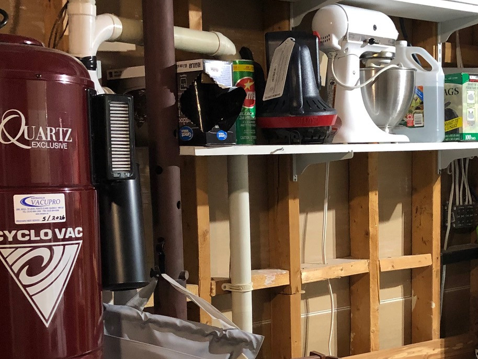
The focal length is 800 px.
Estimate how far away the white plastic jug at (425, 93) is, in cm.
240.4
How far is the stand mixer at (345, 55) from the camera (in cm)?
215.0
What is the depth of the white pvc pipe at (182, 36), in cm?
187.5
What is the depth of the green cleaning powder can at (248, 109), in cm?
191.3
